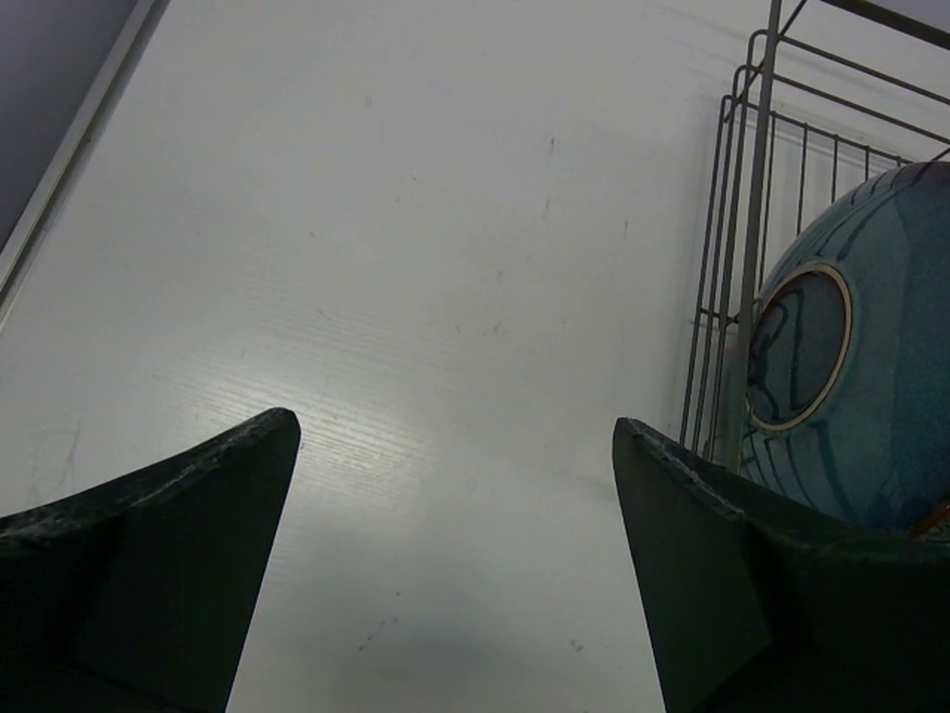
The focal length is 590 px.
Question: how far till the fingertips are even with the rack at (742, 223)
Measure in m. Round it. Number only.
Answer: 0.30

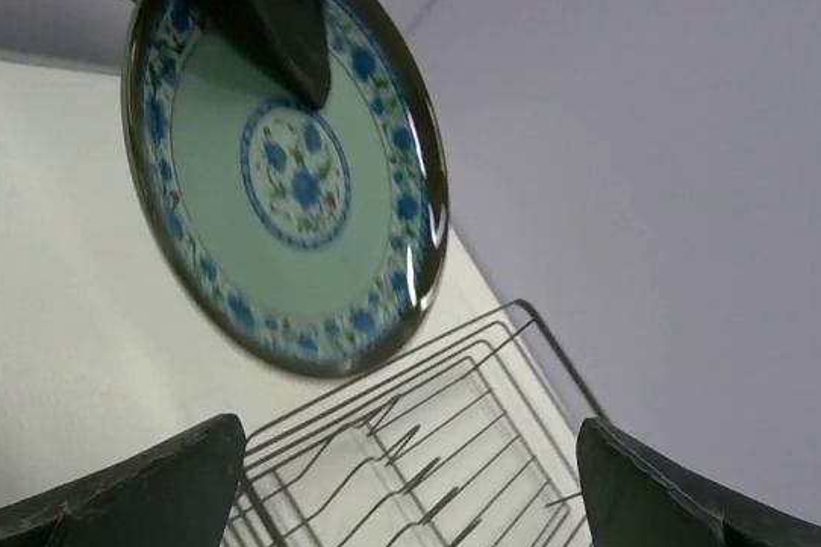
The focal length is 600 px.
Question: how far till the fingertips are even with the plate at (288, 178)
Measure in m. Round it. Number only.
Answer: 0.11

